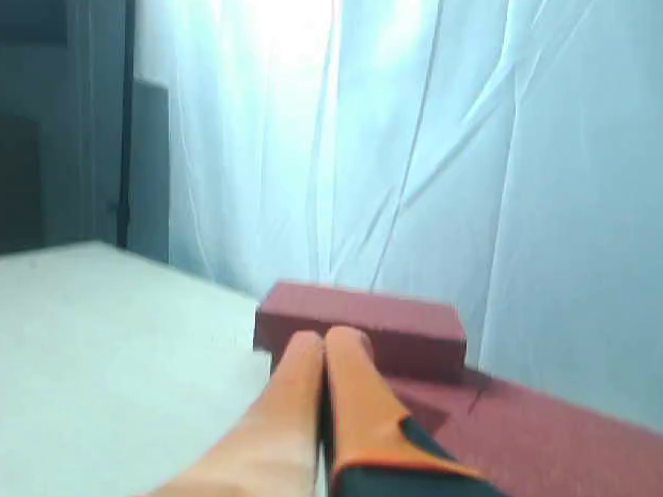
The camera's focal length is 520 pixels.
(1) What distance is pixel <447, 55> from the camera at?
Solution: 66.6cm
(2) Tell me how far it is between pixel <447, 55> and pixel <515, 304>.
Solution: 33.4cm
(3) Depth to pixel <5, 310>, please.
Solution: 70.4cm
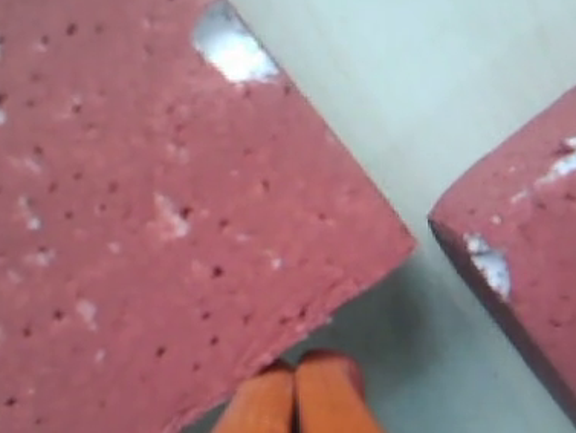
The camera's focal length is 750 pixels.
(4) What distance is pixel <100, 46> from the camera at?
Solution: 10.8cm
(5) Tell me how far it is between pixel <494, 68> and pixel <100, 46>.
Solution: 8.5cm
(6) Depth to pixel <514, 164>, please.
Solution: 12.4cm
